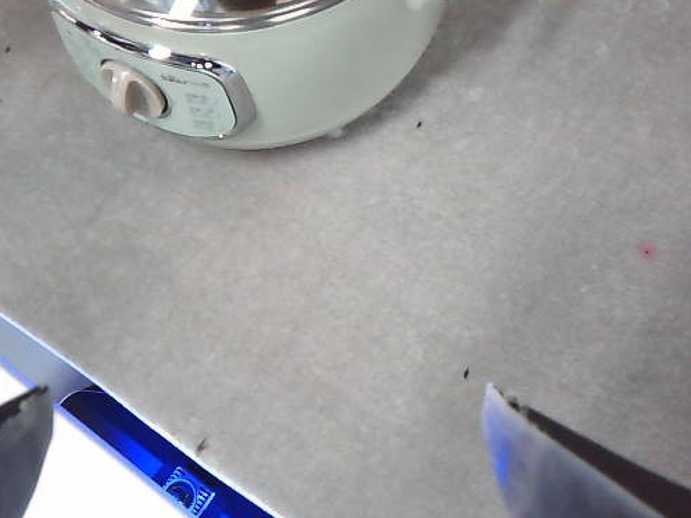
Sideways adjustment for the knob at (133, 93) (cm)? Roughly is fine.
left by 8 centimeters
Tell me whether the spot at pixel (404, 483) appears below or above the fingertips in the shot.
below
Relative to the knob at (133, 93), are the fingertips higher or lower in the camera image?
lower
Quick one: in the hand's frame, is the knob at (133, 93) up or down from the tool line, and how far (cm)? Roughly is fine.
up by 5 centimeters
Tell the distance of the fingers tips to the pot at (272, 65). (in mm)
around 233 millimeters
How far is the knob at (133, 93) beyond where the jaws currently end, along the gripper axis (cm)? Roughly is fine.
around 24 centimeters
